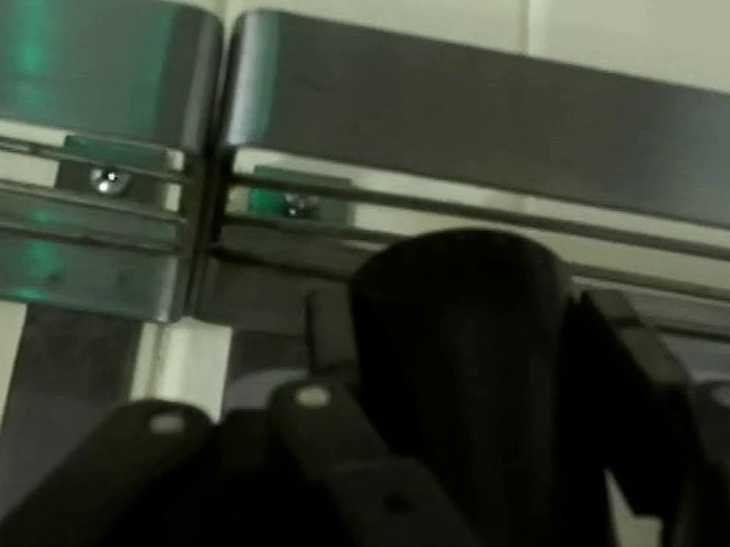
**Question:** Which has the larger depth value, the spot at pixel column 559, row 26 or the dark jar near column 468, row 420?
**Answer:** the spot at pixel column 559, row 26

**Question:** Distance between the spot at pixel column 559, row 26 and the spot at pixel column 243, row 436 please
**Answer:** 18.1 centimetres

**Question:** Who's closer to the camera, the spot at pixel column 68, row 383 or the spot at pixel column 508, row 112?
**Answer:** the spot at pixel column 508, row 112

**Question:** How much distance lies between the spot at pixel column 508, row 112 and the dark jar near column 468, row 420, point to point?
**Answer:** 4.7 centimetres

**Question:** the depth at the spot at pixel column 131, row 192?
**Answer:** 21.7 centimetres

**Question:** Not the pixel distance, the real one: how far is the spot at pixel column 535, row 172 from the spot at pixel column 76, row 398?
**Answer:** 11.1 centimetres

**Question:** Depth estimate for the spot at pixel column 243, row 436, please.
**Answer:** 12.6 centimetres

